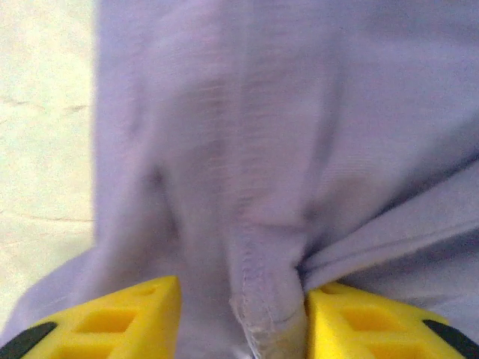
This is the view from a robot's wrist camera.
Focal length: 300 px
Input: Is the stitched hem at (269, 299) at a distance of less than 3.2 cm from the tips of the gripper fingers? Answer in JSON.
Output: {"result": true}
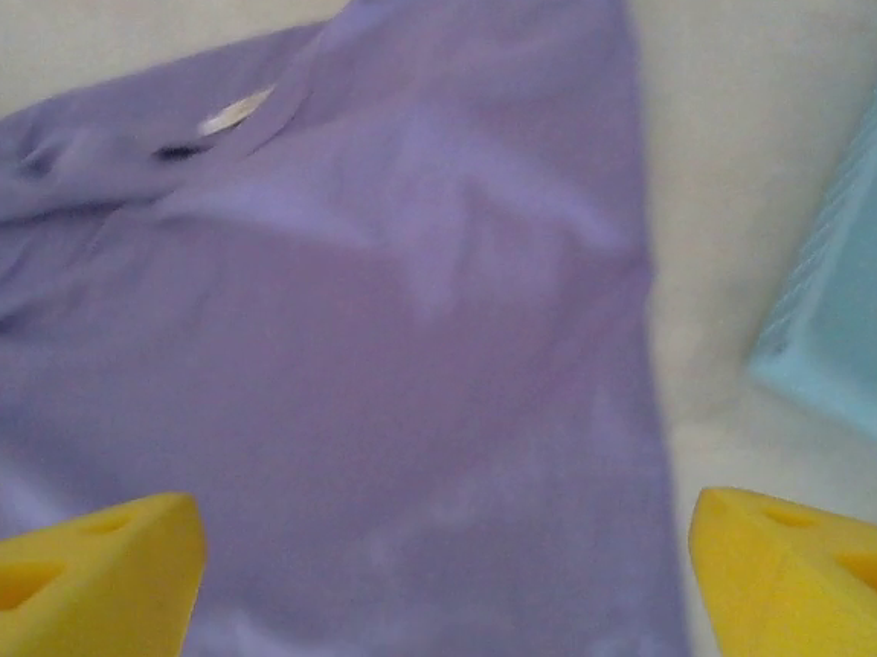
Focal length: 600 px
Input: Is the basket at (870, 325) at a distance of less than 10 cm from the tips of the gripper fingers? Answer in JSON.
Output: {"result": false}
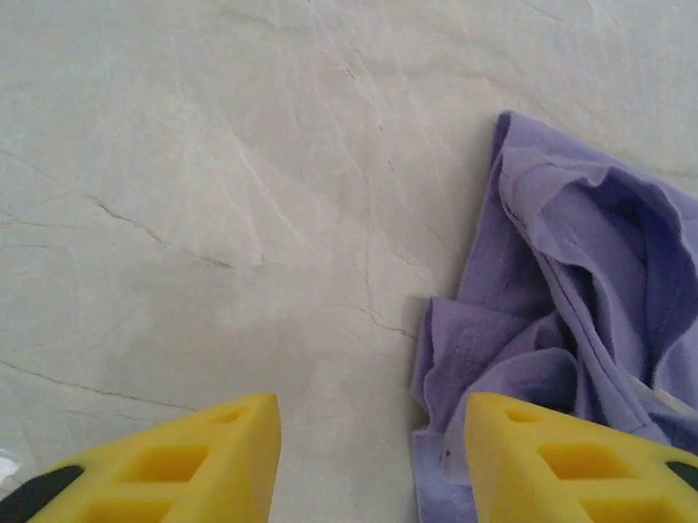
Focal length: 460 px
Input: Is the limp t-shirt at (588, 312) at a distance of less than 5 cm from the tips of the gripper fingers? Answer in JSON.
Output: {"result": false}
